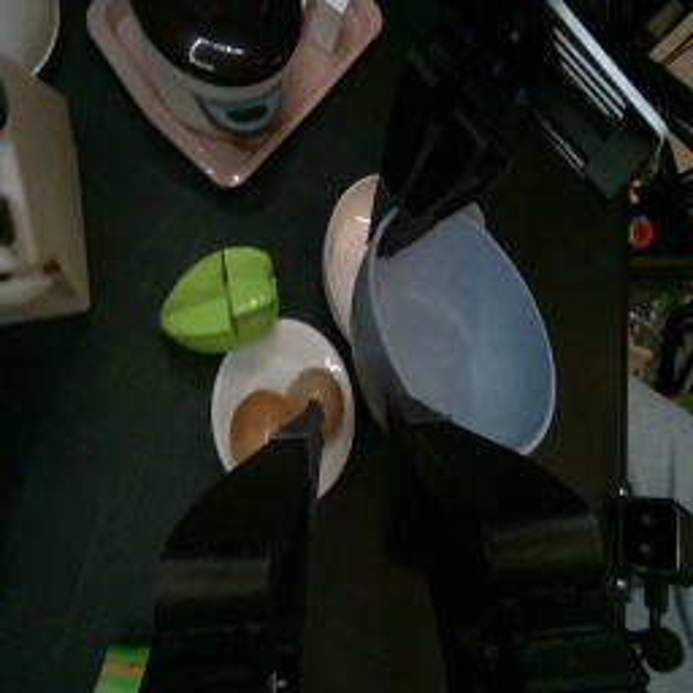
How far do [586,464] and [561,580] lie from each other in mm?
352

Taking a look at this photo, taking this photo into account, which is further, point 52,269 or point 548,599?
point 52,269

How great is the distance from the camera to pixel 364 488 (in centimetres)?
31.0

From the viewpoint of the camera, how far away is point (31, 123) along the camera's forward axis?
233 mm

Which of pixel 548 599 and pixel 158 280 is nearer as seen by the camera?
pixel 548 599

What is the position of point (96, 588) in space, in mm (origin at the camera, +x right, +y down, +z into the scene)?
(-150, 107, 250)

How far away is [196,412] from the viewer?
28.6 cm

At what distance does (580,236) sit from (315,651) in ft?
1.246

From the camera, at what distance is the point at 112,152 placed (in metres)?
0.308

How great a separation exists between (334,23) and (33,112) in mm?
236

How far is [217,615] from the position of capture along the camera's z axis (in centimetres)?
6.9

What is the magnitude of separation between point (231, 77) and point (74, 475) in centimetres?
21.6

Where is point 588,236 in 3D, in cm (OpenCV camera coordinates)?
(24.7, -8.7, 43.2)

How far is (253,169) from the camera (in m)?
0.330

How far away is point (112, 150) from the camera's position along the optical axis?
30.8 centimetres

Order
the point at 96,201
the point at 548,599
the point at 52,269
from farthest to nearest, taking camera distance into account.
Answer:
1. the point at 96,201
2. the point at 52,269
3. the point at 548,599

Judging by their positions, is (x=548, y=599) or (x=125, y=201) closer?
(x=548, y=599)

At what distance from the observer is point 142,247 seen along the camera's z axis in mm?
299

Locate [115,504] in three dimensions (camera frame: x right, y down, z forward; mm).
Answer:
(-144, 72, 261)

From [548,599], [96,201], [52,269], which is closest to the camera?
[548,599]

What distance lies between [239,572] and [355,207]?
0.294 metres

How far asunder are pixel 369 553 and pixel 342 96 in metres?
0.289

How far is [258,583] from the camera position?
6.9cm
